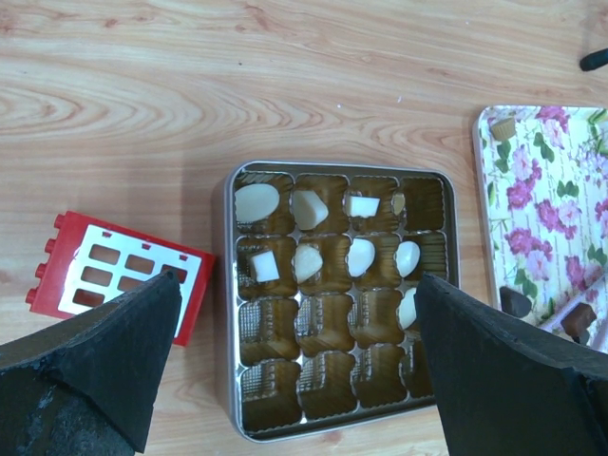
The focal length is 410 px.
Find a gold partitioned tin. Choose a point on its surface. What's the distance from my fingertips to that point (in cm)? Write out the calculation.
Where the fingertips would meet: pixel (297, 280), depth: about 14.9 cm
Gold partitioned tin: pixel (322, 366), depth: about 31.4 cm
Ahead = object depth - fingertip depth = 31.4 - 14.9 = 16.5 cm
Right of the fingertips: about 1.8 cm
Down from the fingertips: about 8.5 cm
Distance = sqrt(ahead^2 + right^2 + down^2) = sqrt(16.5^2 + 1.8^2 + 8.5^2) = 18.6 cm
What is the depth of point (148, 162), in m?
0.298
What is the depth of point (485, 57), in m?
0.425
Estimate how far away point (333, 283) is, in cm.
32.3
